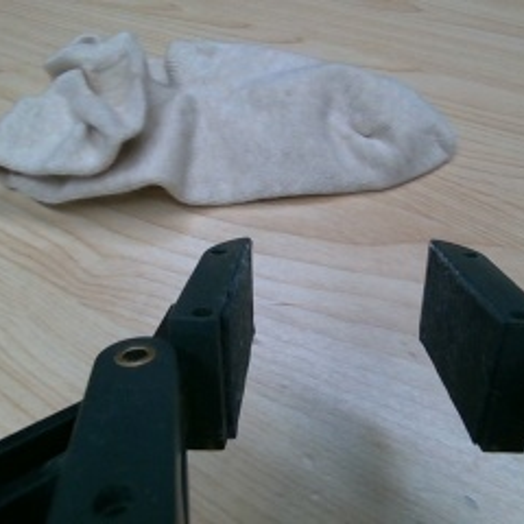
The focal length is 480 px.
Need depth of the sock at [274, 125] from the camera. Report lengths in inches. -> 7.3in
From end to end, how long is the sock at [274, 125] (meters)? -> 0.170m
